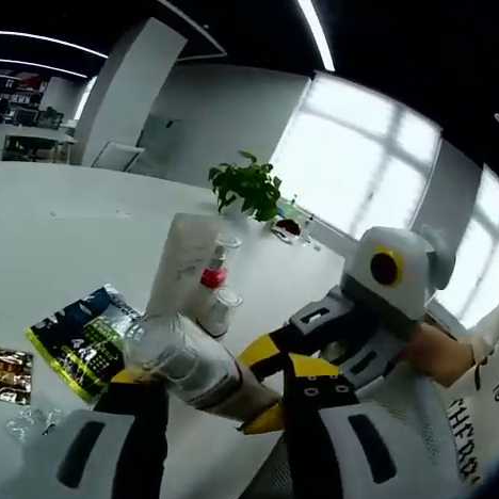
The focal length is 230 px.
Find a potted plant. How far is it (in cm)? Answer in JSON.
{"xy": [251, 183], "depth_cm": 97.3}
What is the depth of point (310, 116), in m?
2.172
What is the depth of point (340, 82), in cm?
189.4
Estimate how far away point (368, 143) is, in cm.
191.5
